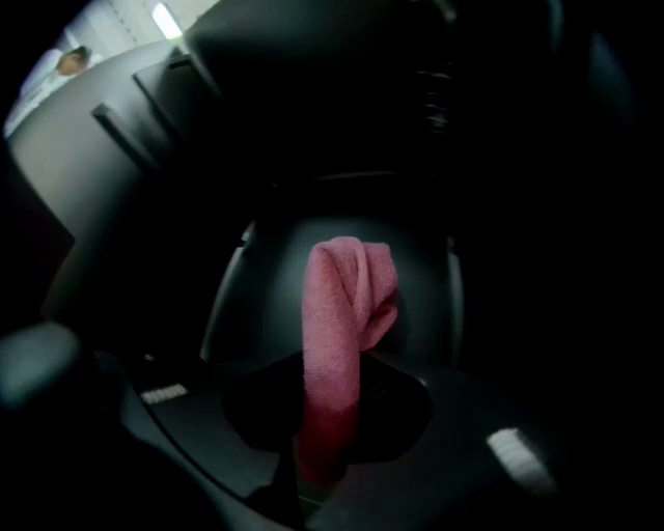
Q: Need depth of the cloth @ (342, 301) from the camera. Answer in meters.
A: Depth: 0.079 meters.
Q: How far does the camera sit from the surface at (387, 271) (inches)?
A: Somewhere near 3.8 inches.
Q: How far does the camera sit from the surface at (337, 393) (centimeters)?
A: I'd say 6.4 centimeters.
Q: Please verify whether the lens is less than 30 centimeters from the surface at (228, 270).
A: Yes
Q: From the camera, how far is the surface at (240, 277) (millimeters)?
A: Close to 183 millimeters.
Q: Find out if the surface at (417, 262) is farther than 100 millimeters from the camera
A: Yes
